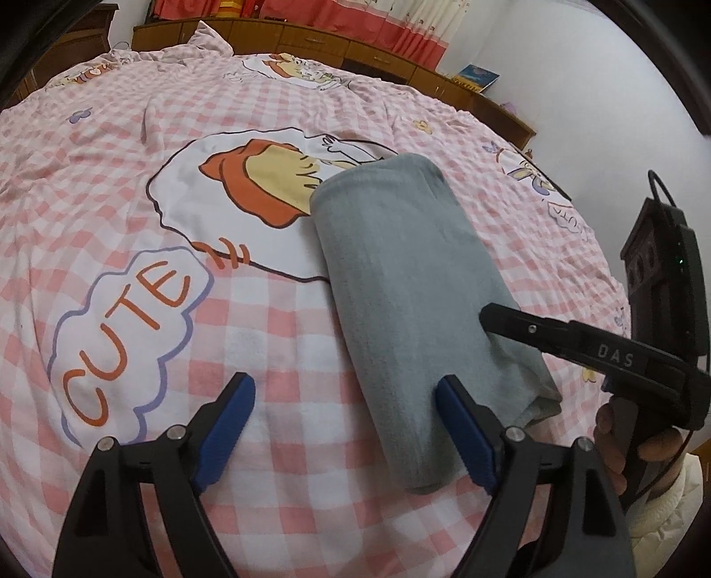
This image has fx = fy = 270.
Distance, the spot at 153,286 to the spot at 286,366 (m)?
0.082 meters
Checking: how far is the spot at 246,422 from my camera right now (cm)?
10.7 centimeters
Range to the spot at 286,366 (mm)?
127 millimeters
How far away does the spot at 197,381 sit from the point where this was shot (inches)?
4.2 inches
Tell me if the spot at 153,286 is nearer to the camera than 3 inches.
No
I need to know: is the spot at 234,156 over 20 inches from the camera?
No
